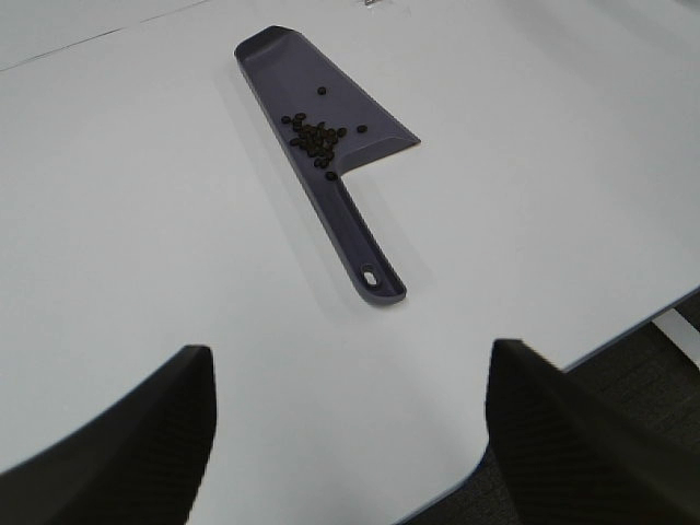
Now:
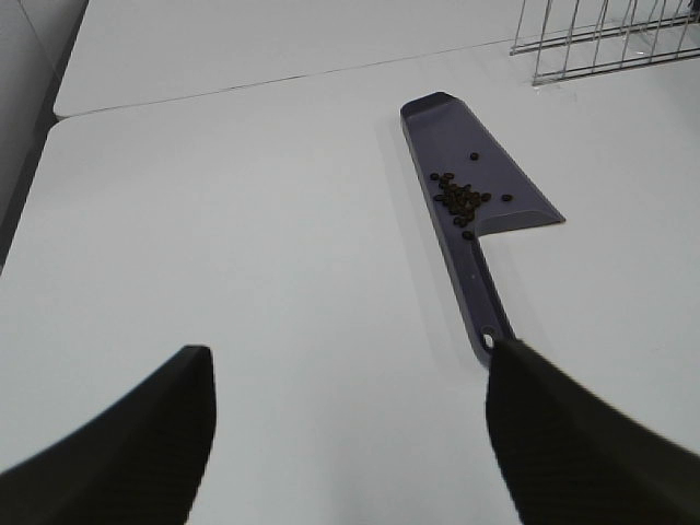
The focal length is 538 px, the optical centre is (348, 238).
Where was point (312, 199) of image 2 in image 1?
[159, 169]
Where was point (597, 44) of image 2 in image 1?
out of view
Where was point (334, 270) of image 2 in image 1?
[199, 242]
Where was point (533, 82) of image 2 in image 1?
[366, 1]
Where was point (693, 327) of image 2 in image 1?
[548, 219]
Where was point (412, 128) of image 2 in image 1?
[252, 71]
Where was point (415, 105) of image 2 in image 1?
[249, 45]
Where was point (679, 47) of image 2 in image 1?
out of view
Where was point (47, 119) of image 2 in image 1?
out of view
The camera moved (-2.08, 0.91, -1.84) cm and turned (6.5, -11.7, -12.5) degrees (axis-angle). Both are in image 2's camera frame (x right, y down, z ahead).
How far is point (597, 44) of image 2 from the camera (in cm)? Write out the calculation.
Same point in image 1: out of view, so can't triangulate
Depth ≈ 66.6 cm
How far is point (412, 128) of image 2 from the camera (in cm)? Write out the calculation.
Same point in image 1: (252, 71)
Lens distortion: small
With the camera's turn undone = (252, 71) rotated by (-6.5, 11.7, 12.5) degrees = (394, 132)
Disparity in x = 394 − 412 = -18 px
Pixels from centre = 394 − 348 = 46 px
Depth = (focal length × move right − pixels from centre × move ahead) ÷ disparity = (538 × (-2.08) − 46 × (-1.84)) ÷ (-18) = (-1119.04 − (-84.64)) ÷ (-18) = -1034.4 ÷ (-18) = 57.5 cm
